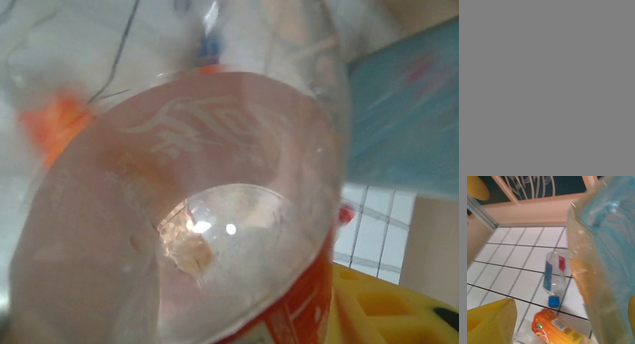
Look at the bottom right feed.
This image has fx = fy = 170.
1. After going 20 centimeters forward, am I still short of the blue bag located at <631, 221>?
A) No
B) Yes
A) No
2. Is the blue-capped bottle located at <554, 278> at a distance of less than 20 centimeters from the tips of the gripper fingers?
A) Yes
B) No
B) No
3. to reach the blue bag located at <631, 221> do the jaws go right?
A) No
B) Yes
B) Yes
